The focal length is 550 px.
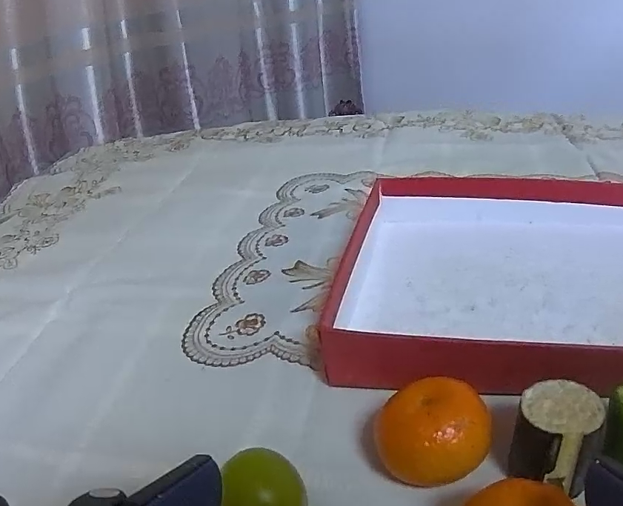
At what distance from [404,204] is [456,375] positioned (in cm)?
18.7

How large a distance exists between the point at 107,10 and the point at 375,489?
0.967 metres

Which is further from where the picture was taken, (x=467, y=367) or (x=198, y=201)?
(x=198, y=201)

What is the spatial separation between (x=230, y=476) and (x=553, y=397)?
0.404 ft

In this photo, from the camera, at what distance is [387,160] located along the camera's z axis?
539 millimetres

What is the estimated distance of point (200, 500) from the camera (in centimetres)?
11.8

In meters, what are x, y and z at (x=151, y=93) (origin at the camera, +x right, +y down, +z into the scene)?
(-0.318, -0.314, 1.023)

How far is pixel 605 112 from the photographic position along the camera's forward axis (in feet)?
3.564

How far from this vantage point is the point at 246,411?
0.827 feet

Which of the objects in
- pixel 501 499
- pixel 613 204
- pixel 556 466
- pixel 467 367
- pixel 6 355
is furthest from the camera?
pixel 613 204

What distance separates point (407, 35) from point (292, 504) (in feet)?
4.216

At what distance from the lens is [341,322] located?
282 mm

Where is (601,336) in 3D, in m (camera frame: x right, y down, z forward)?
(0.151, 0.041, 0.259)

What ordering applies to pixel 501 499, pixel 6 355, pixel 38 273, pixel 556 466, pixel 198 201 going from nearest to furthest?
pixel 501 499 < pixel 556 466 < pixel 6 355 < pixel 38 273 < pixel 198 201

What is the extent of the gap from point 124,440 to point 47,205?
428 mm

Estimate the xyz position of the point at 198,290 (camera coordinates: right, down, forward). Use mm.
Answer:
(-74, 23, 359)

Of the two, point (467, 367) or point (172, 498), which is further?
point (467, 367)

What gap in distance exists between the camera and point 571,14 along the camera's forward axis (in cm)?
103.5

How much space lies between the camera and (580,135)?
57.9 centimetres

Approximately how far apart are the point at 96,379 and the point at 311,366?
0.405ft

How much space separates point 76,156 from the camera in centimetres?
75.6

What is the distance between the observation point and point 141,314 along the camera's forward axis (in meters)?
0.344

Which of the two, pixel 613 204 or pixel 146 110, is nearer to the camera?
pixel 613 204
